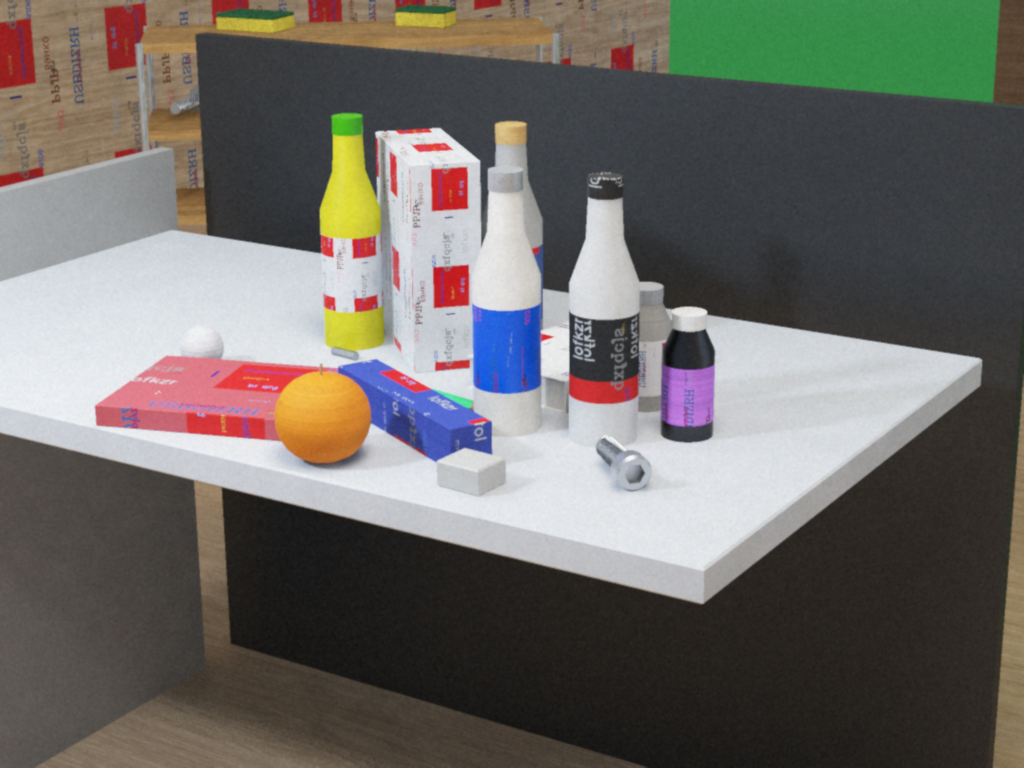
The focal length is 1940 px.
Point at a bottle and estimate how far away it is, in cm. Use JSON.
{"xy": [351, 245], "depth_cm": 190.7}
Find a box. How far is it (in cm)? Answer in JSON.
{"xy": [202, 397], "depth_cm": 174.1}
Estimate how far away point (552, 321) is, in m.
2.035
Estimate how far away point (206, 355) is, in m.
1.862
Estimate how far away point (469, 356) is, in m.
1.817
